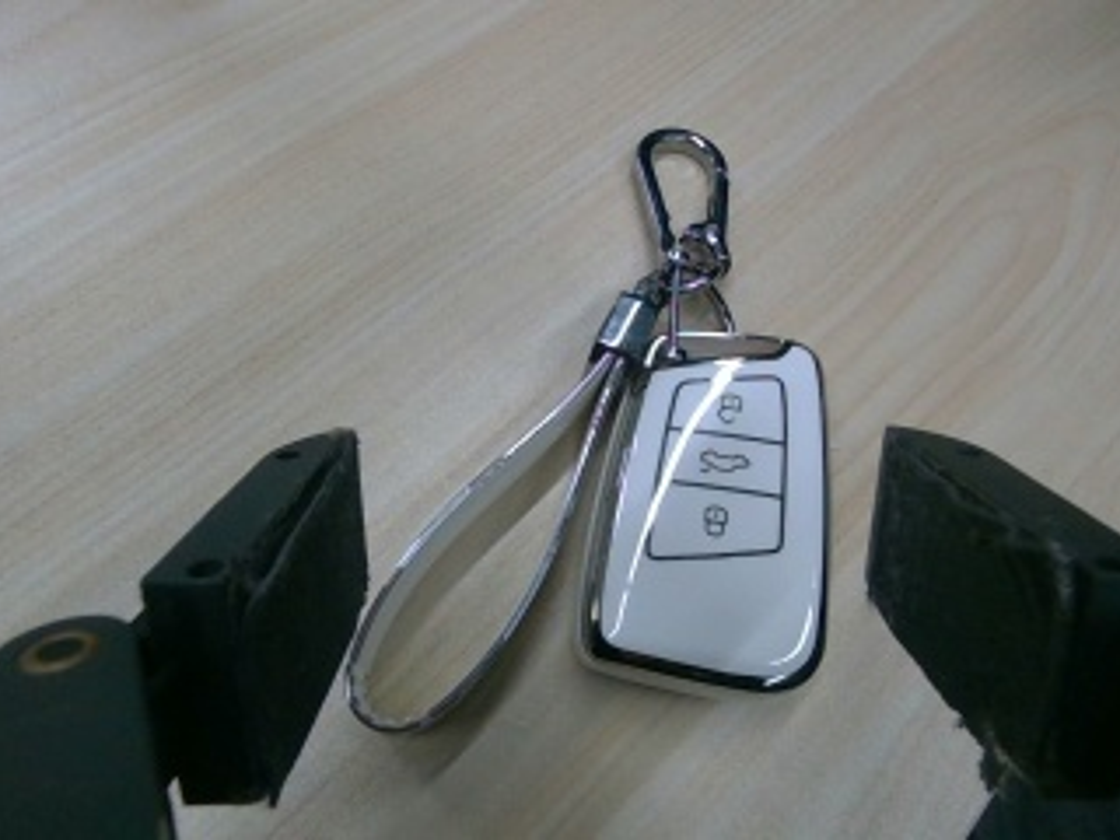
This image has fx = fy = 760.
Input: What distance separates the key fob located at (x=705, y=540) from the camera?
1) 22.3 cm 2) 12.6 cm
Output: 2
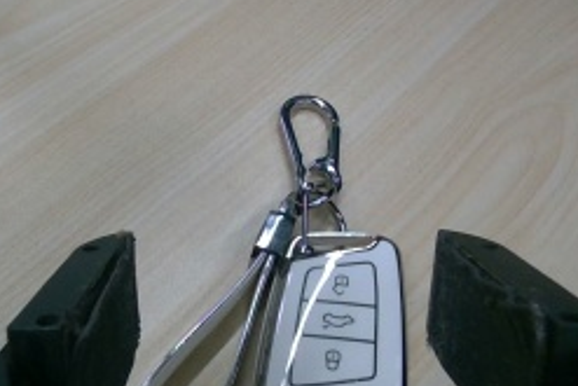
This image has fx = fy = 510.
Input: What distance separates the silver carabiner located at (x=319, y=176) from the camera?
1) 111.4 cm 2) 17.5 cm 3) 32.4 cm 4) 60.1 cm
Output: 2
